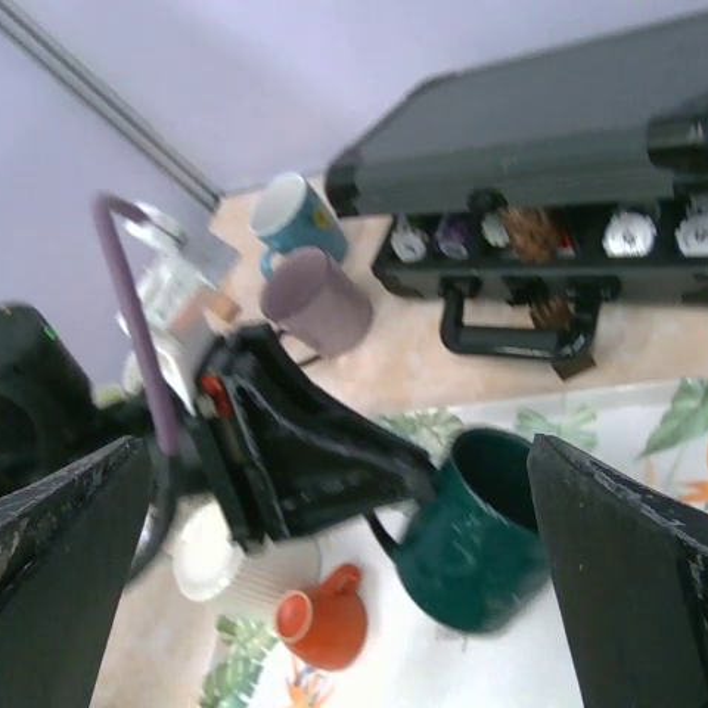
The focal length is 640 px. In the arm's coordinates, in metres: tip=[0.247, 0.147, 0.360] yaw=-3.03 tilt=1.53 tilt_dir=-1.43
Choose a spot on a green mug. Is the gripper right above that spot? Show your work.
Green mug: at (471, 553)
Where the gripper would land: (665, 684)
Gap right in the image ≈ -0.048 m
Gap up in the image ≈ 0.041 m
Image right, in the arm's axes = (cos(yaw), sin(yaw)) = (cos(-3.03), sin(-3.03)) = (-0.994, -0.111)
Image up, in the arm's axes = (-sin(yaw), cos(yaw)) = (0.111, -0.994)
Move = gap right × image right + gap up × image up = -0.048 × (-0.994, -0.111) + 0.041 × (0.111, -0.994) = (0.052, -0.035) m
New position = tip + move = (0.247, 0.147) + (0.052, -0.035) = (0.299, 0.112) m
Length of the move = √(0.052² + (-0.035)²) = 0.063 m
Lined up (within 0.02 m)? 0.063 ≥ 0.02, so no
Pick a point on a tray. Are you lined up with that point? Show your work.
Tray: at (674, 431)
Where the gripper would land: (665, 684)
Gap right in the image ≈ 0.052 m
Gap up in the image ≈ 0.156 m
Image right, in the arm's axes = (cos(yaw), sin(yaw)) = (cos(-3.03), sin(-3.03)) = (-0.994, -0.111)
Image up, in the arm's axes = (-sin(yaw), cos(yaw)) = (0.111, -0.994)
Move = gap right × image right + gap up × image up = 0.052 × (-0.994, -0.111) + 0.156 × (0.111, -0.994) = (-0.034, -0.161) m
New position = tip + move = (0.247, 0.147) + (-0.034, -0.161) = (0.213, -0.014) m
Length of the move = √((-0.034)² + (-0.161)²) = 0.165 m
Lined up (within 0.02 m)? 0.165 ≥ 0.02, so no
